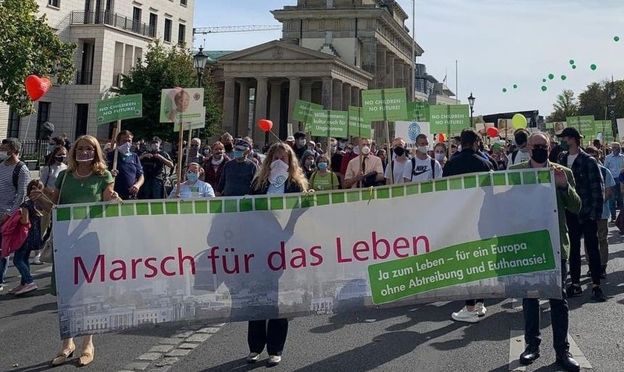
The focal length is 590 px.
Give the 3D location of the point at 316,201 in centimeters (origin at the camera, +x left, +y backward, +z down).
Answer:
(-4, -505, 13)

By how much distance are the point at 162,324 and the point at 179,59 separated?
3925 cm

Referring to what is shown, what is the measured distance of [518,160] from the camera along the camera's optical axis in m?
9.71

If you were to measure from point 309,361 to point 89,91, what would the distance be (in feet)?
136

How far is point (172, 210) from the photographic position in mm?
4855

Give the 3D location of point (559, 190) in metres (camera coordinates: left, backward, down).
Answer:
(-2.24, -5.30, 0.04)

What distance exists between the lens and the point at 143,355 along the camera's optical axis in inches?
221

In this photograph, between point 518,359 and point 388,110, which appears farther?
point 388,110

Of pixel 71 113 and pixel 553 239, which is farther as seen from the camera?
pixel 71 113

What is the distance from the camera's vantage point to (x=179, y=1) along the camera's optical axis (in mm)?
50750

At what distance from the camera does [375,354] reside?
18.5ft

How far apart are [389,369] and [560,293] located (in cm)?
164

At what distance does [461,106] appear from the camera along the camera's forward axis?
14633mm

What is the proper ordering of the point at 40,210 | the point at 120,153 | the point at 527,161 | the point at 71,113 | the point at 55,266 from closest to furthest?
the point at 55,266, the point at 527,161, the point at 40,210, the point at 120,153, the point at 71,113

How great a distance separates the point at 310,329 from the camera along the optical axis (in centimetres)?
653

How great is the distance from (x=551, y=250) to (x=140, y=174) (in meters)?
7.10

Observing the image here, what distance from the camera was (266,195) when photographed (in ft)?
16.5

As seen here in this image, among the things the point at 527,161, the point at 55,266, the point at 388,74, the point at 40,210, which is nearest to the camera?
the point at 55,266

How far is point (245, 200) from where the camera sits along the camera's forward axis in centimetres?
497

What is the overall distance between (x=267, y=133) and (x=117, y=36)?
19.6m

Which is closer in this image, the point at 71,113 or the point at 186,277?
the point at 186,277

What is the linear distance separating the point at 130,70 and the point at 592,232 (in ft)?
134

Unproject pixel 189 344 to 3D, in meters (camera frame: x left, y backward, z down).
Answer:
(1.25, -5.96, 1.61)
